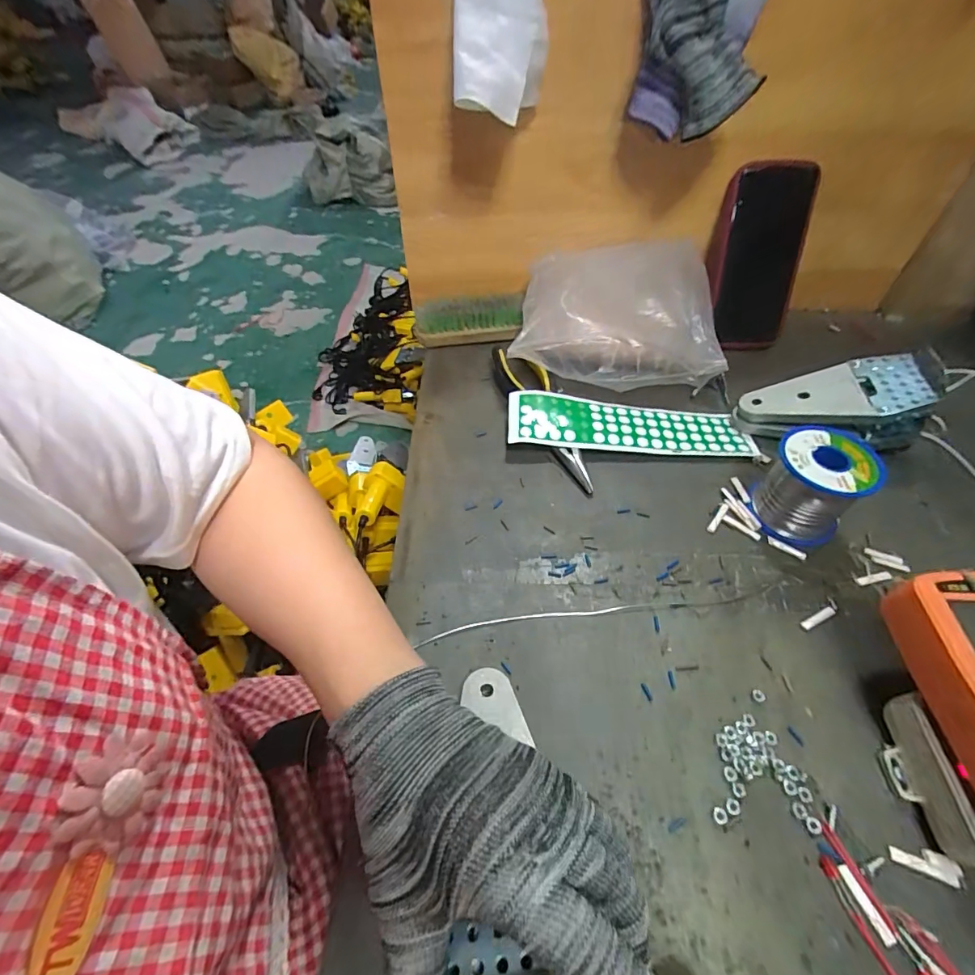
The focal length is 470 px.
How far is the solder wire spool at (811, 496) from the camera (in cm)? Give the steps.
Edges: (851, 432), (788, 544)
True size ~ 9.7 cm
Size in the image = sqrt((851 - 788)**2 + (544 - 432)**2) = 129 px
Distance = focal length * true size / size in the image = 470 * 9.7 / 129 = 35.3 cm
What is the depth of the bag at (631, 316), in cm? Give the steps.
Edges: (507, 352), (723, 352)
True size ~ 22.1 cm
Size in the image = 723 - 507 = 216 px
Distance = focal length * true size / size in the image = 470 * 22.1 / 216 = 48.1 cm
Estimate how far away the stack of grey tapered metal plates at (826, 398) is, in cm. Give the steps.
Edges: (732, 417), (944, 392)
True size ~ 19.4 cm
Size in the image = sqrt((944 - 732)**2 + (417 - 392)**2) = 213 px
Distance = focal length * true size / size in the image = 470 * 19.4 / 213 = 42.8 cm
